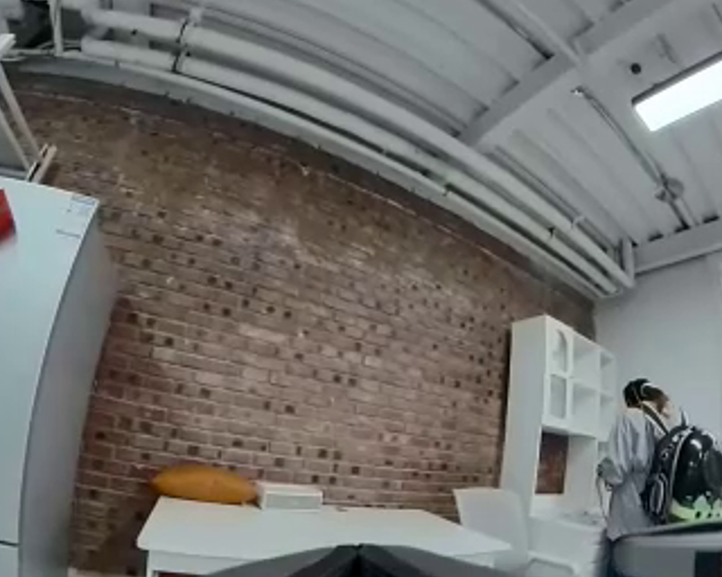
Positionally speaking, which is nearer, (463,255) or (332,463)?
(332,463)

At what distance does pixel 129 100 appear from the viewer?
156.5 cm

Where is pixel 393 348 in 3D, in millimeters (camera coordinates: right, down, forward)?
(172, 309, 1774)

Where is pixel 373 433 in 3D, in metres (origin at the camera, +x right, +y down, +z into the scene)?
(0.062, 0.704, 1.556)

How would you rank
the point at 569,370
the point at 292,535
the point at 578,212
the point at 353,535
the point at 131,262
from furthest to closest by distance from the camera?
the point at 578,212 > the point at 569,370 > the point at 131,262 > the point at 353,535 > the point at 292,535

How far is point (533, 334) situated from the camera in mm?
2041

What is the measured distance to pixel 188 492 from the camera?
3.191ft

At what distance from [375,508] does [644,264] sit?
3.20 meters

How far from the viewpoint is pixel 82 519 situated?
0.88 meters

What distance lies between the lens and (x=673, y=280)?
2.54m

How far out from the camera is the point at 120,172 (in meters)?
1.42

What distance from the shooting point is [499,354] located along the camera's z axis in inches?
85.17

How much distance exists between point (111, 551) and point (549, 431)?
2.40m

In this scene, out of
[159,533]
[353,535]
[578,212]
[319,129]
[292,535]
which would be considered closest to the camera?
[159,533]

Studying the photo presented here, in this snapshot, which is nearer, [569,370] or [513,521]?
[513,521]

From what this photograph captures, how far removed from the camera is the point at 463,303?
2140 millimetres

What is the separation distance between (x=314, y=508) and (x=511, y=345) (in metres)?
1.72

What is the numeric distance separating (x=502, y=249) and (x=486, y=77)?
3.879ft

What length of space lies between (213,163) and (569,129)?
2.10m

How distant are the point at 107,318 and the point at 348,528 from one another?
1.20m

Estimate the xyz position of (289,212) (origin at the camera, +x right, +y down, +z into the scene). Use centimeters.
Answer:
(-35.3, -38.7, 175.3)

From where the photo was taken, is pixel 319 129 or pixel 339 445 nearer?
pixel 339 445

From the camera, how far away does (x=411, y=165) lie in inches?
81.25
